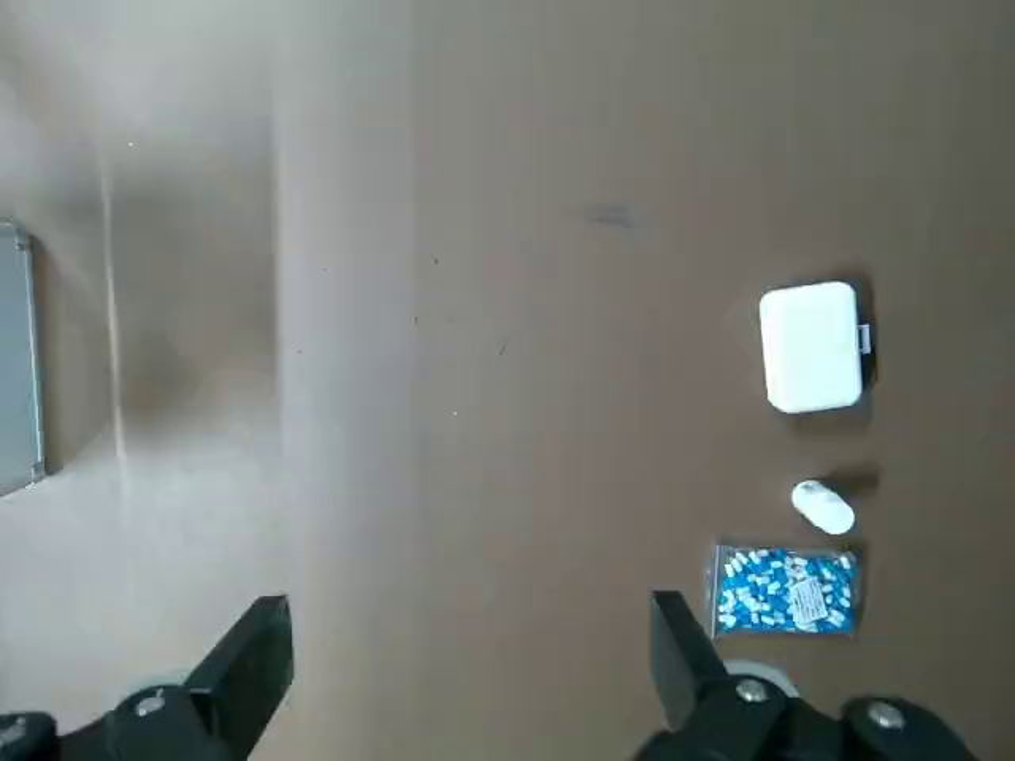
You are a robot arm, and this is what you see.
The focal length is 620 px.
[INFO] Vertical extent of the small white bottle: 0.06 m
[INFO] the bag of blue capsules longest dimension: 0.14 m
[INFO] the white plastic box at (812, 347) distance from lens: 0.52 m
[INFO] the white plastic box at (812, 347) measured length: 0.11 m
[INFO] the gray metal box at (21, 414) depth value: 0.57 m
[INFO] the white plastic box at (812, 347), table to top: 0.04 m
